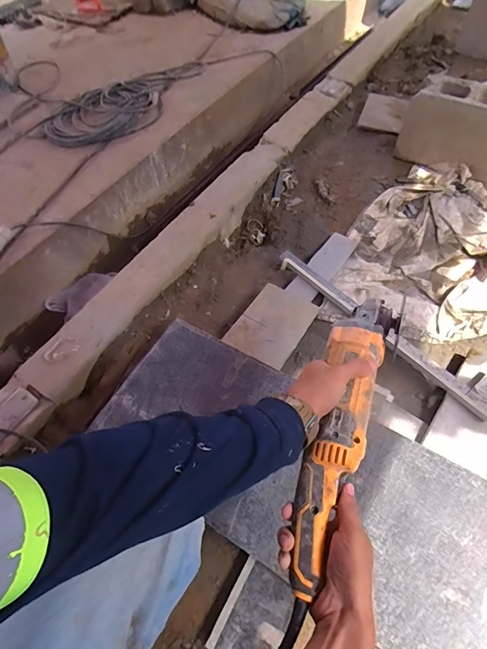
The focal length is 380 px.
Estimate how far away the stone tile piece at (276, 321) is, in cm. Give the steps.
Endpoints: (292, 293), (251, 357)
True size ≈ 16.8 cm
Apparent size = √((292 − 251)² + (357 − 293)²) = 76 px
Depth = focal length × true size ÷ apparent size = 380 × 16.8 ÷ 76 = 84.0 cm
